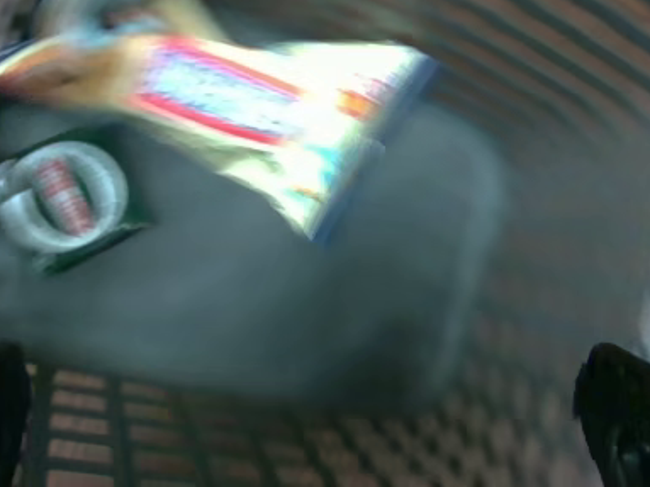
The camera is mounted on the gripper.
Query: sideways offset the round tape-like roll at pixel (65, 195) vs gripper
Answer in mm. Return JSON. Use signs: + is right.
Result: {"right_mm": -130}
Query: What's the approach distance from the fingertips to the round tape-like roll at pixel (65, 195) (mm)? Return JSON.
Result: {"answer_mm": 191}
